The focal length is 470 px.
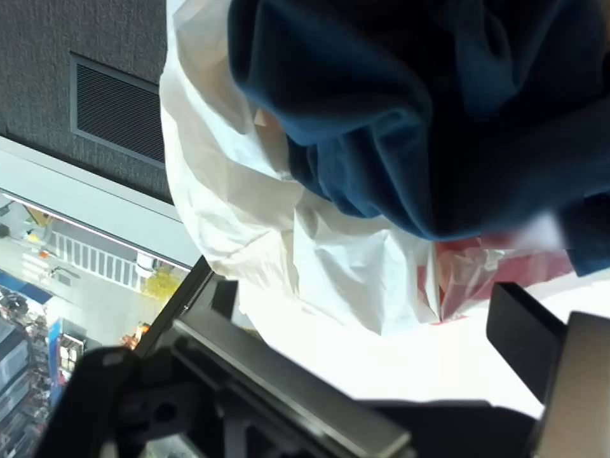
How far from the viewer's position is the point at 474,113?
0.206 metres

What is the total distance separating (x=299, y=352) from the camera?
0.500 metres

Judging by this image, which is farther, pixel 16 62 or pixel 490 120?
pixel 16 62

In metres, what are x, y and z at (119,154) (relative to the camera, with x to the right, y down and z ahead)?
(-0.559, -0.225, 1.372)

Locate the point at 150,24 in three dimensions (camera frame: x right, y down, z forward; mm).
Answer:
(-379, -500, 1122)

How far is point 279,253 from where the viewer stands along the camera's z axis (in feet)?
0.942

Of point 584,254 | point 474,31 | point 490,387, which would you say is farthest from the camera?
point 490,387

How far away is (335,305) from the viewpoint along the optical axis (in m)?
0.272

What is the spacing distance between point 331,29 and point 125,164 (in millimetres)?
1337

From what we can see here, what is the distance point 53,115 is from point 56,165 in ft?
0.559

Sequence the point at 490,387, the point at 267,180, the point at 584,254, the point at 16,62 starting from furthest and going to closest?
the point at 16,62 > the point at 490,387 > the point at 267,180 > the point at 584,254

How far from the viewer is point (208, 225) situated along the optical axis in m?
0.292

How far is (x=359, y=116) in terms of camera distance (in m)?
0.185

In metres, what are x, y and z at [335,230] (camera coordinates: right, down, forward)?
(0.016, 0.001, 0.253)

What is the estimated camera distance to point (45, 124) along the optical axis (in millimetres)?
1367

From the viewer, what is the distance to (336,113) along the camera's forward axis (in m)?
0.186

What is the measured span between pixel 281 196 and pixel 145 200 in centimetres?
127.4

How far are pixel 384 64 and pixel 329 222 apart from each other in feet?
0.314

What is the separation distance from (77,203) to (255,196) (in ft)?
4.646

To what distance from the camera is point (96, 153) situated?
4.553ft

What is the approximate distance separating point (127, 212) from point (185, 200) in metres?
1.293

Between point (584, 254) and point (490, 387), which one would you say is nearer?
point (584, 254)

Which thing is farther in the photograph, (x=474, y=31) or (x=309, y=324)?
(x=309, y=324)
